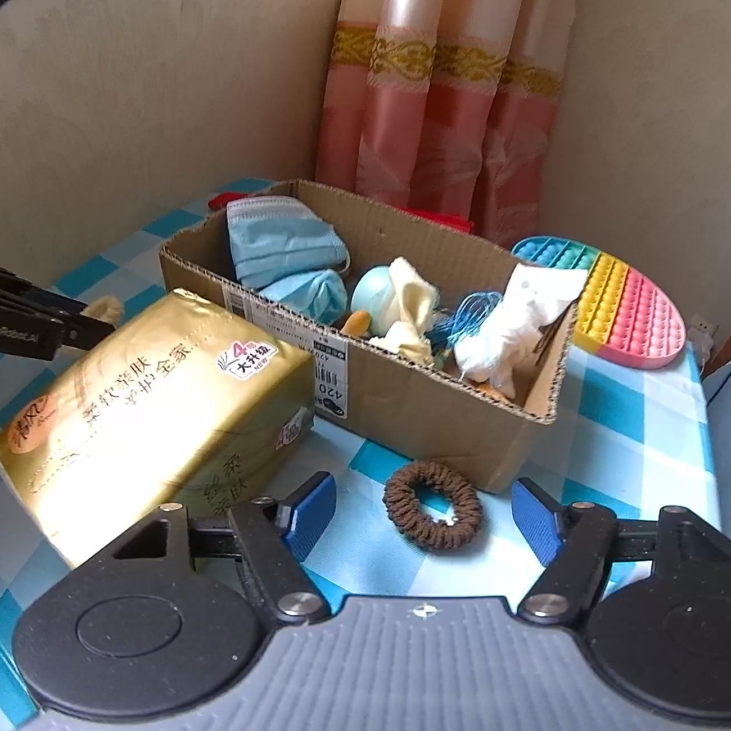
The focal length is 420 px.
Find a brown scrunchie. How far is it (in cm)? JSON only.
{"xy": [400, 498], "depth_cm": 18.6}
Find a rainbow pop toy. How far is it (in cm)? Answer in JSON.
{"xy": [628, 321], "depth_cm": 35.5}
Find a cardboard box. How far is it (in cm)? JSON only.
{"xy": [412, 409], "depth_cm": 19.0}
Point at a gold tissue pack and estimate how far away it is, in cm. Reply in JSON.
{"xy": [190, 404], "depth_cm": 14.2}
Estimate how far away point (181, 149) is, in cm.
33.8
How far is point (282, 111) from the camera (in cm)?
44.9
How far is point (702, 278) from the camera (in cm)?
89.8
